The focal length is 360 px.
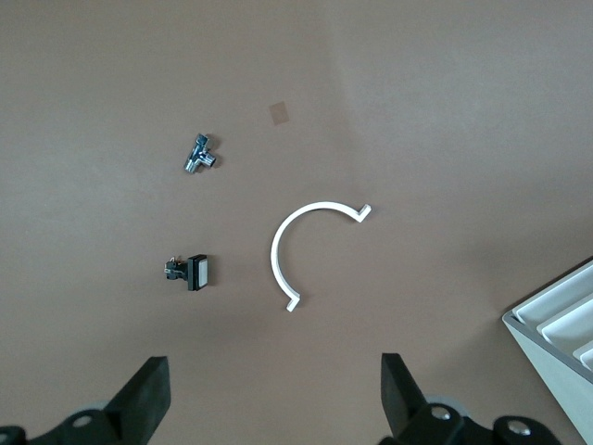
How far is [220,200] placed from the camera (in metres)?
0.55

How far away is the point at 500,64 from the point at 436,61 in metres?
0.09

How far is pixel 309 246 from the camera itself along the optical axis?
1.811 ft

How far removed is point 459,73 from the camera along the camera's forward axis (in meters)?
0.51

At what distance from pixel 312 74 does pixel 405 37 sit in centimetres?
14.2

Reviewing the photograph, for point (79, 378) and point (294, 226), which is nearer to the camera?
point (294, 226)

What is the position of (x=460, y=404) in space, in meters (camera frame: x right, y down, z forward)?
(0.260, 0.286, 0.573)

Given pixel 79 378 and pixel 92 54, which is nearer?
pixel 92 54

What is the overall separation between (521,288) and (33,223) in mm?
769

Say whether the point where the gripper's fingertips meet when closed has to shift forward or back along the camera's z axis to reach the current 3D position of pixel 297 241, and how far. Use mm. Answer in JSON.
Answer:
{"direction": "forward", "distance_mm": 388}

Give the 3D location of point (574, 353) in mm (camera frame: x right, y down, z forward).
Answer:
(317, 147, 411)

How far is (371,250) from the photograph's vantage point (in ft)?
1.80

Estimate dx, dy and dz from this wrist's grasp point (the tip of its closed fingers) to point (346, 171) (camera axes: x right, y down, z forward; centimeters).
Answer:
(8.0, -14.5, 37.2)

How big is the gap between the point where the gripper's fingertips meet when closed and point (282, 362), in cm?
44.1

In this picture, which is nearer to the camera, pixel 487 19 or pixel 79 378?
pixel 487 19

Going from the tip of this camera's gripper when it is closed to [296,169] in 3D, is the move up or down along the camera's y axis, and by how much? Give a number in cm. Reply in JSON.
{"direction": "up", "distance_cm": 14.8}

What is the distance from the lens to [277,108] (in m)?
0.53

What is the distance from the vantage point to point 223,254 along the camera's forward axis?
55.9cm

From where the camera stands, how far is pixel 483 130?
522 millimetres

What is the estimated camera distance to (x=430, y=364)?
56.7 cm

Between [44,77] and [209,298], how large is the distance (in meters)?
0.42

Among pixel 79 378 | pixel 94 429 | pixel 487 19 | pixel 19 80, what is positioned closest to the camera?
pixel 94 429

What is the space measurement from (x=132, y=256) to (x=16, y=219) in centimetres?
19.4

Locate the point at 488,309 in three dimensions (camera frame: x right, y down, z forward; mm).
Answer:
(294, 128, 553)

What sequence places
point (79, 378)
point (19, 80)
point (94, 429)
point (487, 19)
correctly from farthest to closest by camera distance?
point (79, 378) → point (19, 80) → point (487, 19) → point (94, 429)

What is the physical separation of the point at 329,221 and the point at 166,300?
288 mm

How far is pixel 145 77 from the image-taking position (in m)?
0.53
